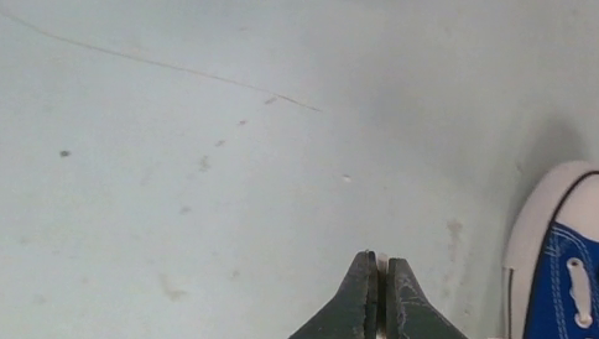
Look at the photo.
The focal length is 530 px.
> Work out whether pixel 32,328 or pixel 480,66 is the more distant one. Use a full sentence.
Of pixel 32,328 and pixel 480,66, the more remote from the camera is pixel 480,66.
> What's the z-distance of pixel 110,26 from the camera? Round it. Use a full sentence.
The distance from the camera to pixel 110,26 comes out to 0.25 meters.
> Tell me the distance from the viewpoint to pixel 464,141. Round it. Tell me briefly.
Pixel 464,141 lies at roughly 0.33 meters from the camera.
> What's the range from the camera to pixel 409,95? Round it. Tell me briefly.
Pixel 409,95 appears at a camera distance of 0.31 meters.
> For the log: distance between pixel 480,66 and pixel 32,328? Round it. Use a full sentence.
A straight line from pixel 480,66 to pixel 32,328 would be 0.28 meters long.
